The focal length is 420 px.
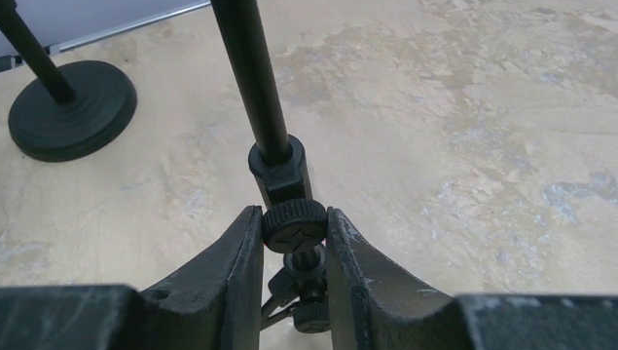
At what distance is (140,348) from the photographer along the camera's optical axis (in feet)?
0.127

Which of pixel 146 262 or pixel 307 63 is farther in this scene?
pixel 307 63

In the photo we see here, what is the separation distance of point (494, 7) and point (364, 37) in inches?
5.51

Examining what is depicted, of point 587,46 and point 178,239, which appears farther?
point 587,46

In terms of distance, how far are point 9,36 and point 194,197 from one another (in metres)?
0.177

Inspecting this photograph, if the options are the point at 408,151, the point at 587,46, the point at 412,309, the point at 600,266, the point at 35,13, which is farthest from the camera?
the point at 35,13

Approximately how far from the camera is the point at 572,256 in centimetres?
28.1

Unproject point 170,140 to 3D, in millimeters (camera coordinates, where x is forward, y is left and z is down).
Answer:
(352, 116, -29)

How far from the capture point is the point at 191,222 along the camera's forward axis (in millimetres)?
308

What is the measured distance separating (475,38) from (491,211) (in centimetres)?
18.8

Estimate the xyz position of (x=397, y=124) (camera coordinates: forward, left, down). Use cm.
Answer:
(35.0, -7.3, -4.2)

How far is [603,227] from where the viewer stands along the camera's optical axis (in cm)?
29.1

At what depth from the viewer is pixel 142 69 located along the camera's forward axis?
40.2 cm

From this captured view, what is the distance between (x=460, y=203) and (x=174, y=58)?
0.964 feet

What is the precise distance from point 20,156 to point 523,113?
42.3 cm

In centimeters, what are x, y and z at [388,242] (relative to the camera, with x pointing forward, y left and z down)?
(29.2, -5.4, 4.6)

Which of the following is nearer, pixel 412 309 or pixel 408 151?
pixel 412 309

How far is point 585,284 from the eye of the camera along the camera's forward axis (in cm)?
27.1

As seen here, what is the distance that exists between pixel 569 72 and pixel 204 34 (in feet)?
1.131

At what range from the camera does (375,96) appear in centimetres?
36.8

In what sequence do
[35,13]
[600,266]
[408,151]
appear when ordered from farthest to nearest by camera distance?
1. [35,13]
2. [408,151]
3. [600,266]

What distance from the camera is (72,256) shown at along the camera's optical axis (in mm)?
297

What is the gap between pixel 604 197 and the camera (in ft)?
0.995
